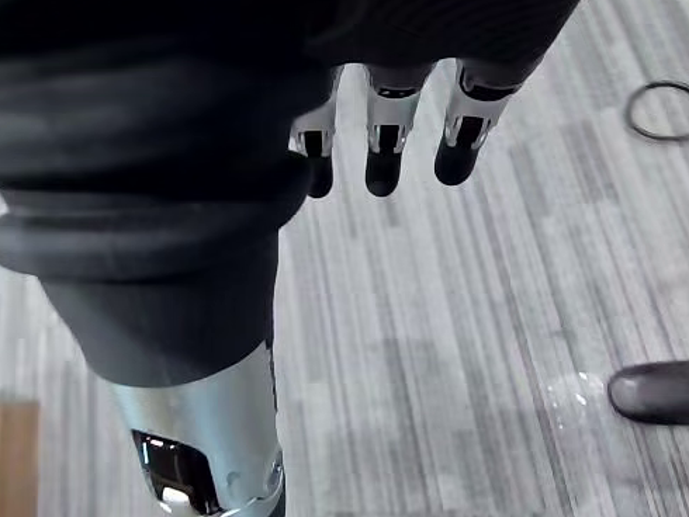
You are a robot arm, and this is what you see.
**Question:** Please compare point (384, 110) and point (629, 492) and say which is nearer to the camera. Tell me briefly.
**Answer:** Point (384, 110), by the look of it.

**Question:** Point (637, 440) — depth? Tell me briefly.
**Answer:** The depth is 19.8 inches.

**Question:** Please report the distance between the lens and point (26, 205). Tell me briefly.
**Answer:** Close to 1.8 inches.

